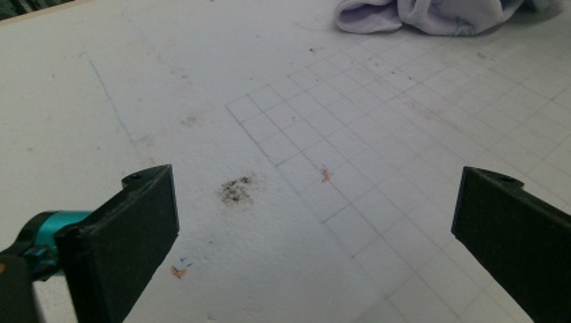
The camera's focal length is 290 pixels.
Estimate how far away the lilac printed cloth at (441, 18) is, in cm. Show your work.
Actual size ≈ 15.7 cm
Edge pixels: (336, 18), (508, 18)
Apparent size = 508 - 336 = 172 px
Distance from the camera = focal length × actual size / apparent size = 290 × 15.7 / 172 = 26.5 cm
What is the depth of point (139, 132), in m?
0.21
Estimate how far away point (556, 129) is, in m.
0.20
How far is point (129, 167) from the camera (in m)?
0.19
